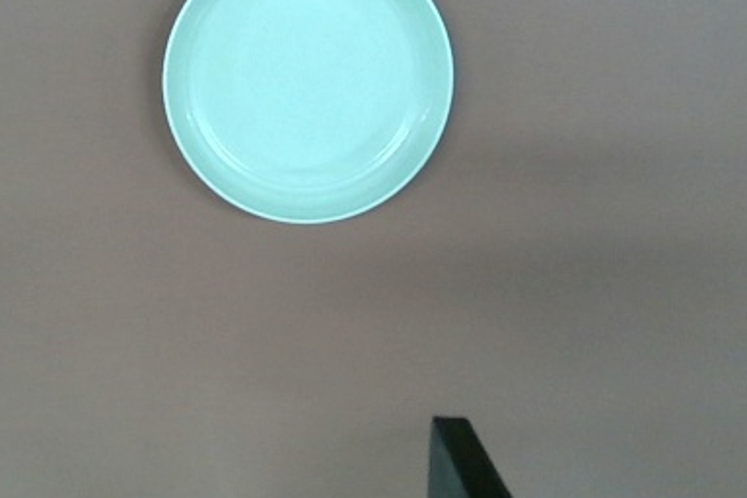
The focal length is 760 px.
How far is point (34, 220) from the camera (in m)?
0.56
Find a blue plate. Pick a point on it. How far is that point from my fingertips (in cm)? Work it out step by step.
Where the fingertips would meet: at (216, 434), depth ≈ 16.4 cm
Blue plate: at (306, 80), depth ≈ 53.5 cm
Ahead = object depth - fingertip depth = 53.5 - 16.4 = 37.1 cm
Right of the fingertips ≈ 4.0 cm
Down from the fingertips ≈ -11.6 cm
Total distance = sqrt(ahead^2 + right^2 + down^2) = sqrt(37.1^2 + 4.0^2 + (-11.6)^2) = 39.1 cm
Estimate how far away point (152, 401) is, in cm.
60.0
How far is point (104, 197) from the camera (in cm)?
55.7
